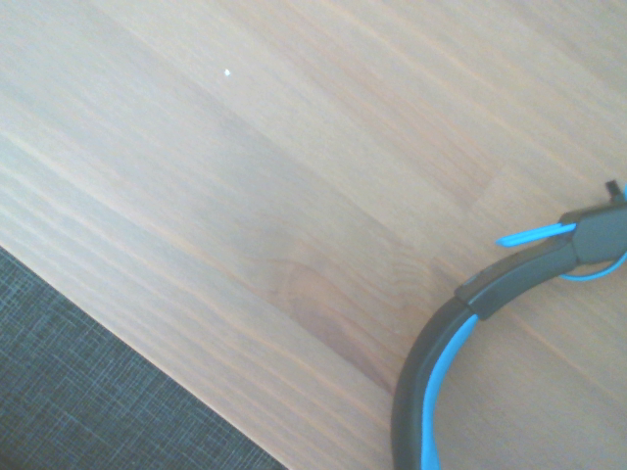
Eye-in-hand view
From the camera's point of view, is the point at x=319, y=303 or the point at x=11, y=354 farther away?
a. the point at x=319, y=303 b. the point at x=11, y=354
b
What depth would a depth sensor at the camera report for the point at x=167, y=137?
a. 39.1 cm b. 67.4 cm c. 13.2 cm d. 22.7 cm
d
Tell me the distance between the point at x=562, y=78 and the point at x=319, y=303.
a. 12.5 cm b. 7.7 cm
a
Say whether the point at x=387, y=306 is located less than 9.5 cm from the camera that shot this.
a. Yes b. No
b
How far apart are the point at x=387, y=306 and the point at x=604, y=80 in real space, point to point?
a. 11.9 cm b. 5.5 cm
a
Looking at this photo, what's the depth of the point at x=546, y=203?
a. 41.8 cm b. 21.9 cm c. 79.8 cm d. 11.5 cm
b
